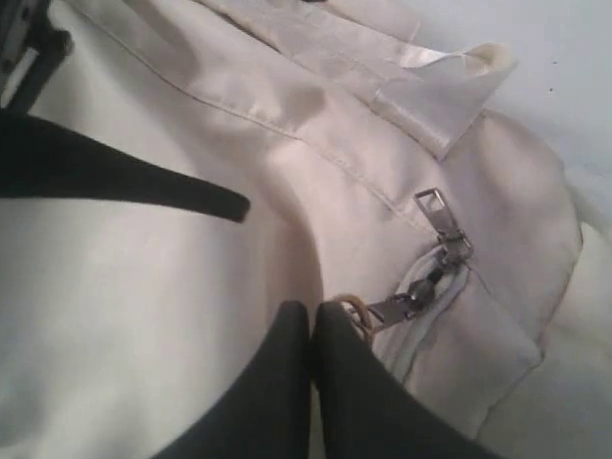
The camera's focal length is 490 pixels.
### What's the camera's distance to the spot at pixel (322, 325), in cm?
10.4 centimetres

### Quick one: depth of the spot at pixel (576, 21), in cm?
37.9 centimetres

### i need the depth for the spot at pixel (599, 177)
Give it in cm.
34.9 centimetres

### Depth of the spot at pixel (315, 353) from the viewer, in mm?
102 millimetres

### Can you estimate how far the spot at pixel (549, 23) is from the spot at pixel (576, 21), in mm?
20 millimetres

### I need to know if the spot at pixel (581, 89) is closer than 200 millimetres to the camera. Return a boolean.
false

